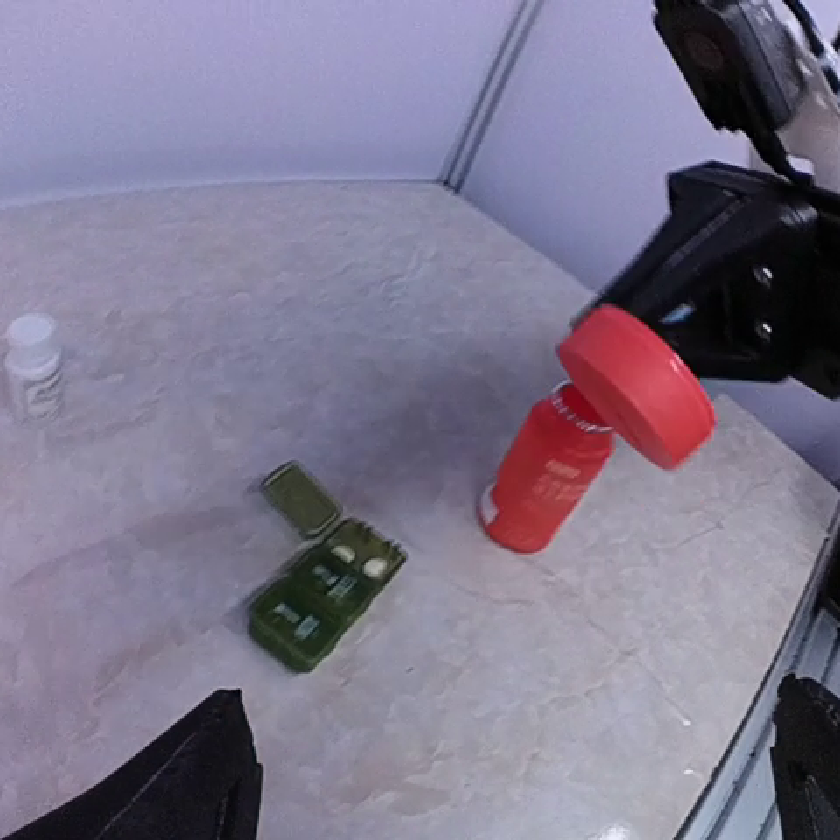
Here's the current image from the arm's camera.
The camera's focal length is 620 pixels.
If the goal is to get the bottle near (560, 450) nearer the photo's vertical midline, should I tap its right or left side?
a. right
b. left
a.
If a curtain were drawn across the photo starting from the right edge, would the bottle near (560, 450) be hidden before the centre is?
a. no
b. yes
b.
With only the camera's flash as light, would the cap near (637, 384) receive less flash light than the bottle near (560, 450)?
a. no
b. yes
a.
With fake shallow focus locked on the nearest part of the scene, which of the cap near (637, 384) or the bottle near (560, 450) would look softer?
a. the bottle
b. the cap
a.
